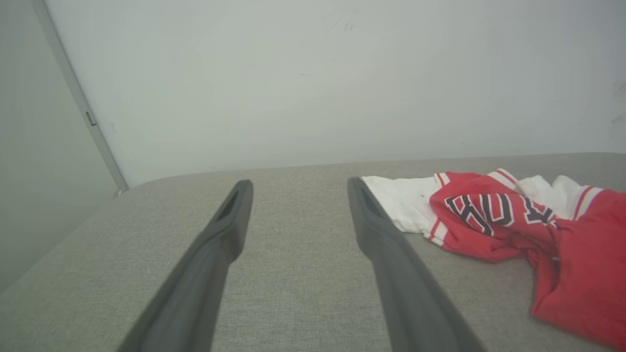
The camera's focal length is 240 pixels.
<question>how far is it the point at (110,122) to the garment at (518,225)
Answer in cm. A rough figure will do.</question>
<answer>85 cm</answer>
<question>Which one's further back, the point at (187,32) or the garment at (518,225)?</question>
<answer>the point at (187,32)</answer>
<question>Depth reading at the point at (110,122) in cm? A rough figure will do.</question>
<answer>62 cm</answer>
